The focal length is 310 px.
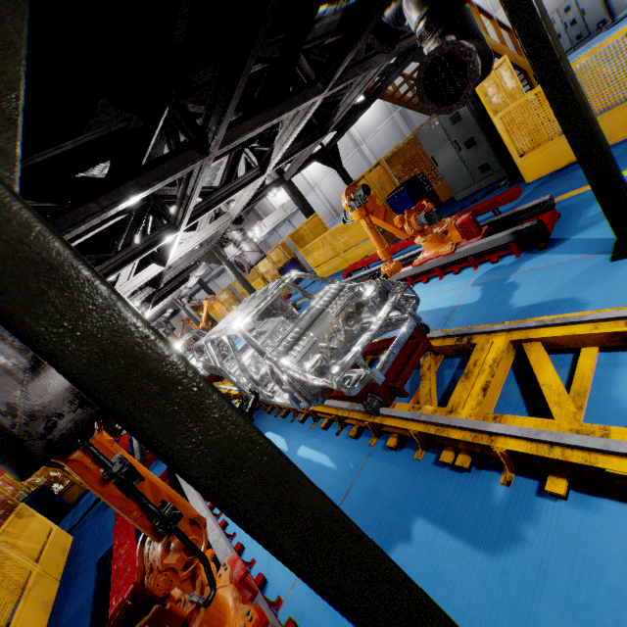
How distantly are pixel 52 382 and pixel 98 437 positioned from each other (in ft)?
2.51

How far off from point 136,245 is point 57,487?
1153cm

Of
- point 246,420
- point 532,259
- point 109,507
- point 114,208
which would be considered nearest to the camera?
point 246,420

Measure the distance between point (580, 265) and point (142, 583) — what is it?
504 centimetres

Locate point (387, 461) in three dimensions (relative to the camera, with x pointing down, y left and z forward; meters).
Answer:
(1.49, -0.74, 3.14)

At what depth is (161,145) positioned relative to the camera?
362 cm

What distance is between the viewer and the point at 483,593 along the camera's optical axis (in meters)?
1.87

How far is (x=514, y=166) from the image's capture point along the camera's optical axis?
6746mm

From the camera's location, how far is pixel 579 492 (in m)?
1.95

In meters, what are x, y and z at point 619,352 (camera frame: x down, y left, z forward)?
(0.30, -2.41, 2.46)

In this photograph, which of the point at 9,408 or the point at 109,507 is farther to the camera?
the point at 109,507

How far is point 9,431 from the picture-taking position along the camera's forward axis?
1367 millimetres

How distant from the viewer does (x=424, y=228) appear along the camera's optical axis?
5.18 m

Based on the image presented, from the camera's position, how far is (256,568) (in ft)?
10.4

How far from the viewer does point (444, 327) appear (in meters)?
4.34

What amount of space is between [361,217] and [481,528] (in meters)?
3.81

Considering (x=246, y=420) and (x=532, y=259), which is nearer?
(x=246, y=420)

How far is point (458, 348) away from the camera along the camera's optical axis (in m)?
3.54

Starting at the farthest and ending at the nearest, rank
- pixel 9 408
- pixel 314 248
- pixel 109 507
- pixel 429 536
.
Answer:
pixel 314 248, pixel 109 507, pixel 429 536, pixel 9 408

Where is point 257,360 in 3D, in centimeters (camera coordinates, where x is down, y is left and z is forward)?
(92, 112, 622)

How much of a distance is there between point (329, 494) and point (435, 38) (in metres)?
4.83

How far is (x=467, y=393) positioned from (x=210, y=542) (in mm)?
3094

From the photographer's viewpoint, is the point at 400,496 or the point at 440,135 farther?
the point at 440,135
